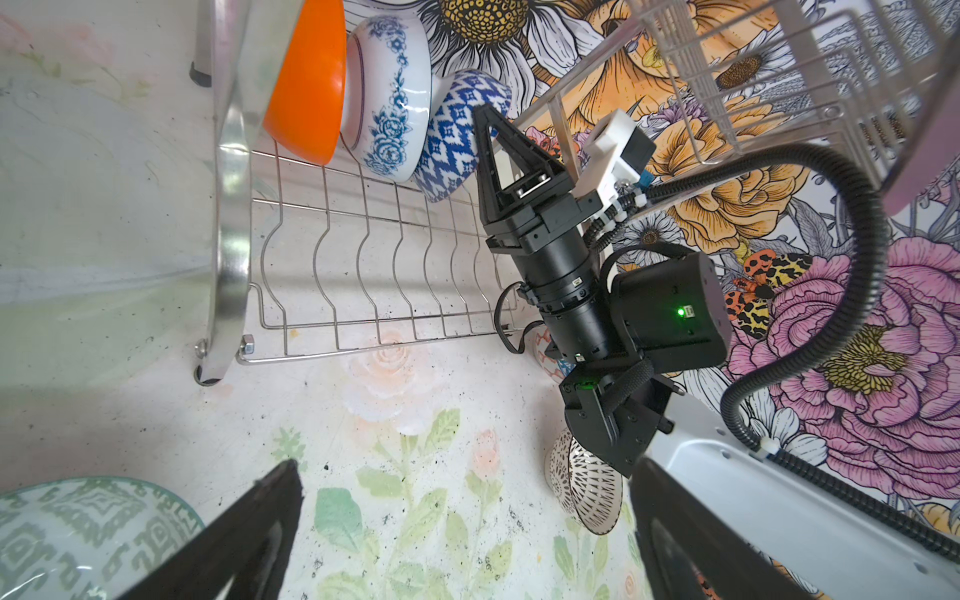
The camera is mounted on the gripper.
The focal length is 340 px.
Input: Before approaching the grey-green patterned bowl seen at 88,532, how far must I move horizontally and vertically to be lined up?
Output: 19.0 cm to the left and 9.1 cm down
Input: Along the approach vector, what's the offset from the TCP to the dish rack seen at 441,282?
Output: approx. 29.3 cm
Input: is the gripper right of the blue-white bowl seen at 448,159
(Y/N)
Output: Y
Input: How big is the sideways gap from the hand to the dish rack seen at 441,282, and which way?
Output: 2.7 cm to the left
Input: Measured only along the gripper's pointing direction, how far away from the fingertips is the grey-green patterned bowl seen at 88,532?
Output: approx. 4.1 cm
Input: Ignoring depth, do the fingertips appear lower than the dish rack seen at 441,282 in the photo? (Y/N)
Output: Y
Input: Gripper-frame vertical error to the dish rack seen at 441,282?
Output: 8.1 cm down
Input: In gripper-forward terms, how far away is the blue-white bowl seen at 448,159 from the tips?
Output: approx. 22.2 cm
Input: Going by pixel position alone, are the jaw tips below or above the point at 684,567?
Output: above
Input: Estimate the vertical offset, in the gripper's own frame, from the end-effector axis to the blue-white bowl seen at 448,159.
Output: 5.4 cm up
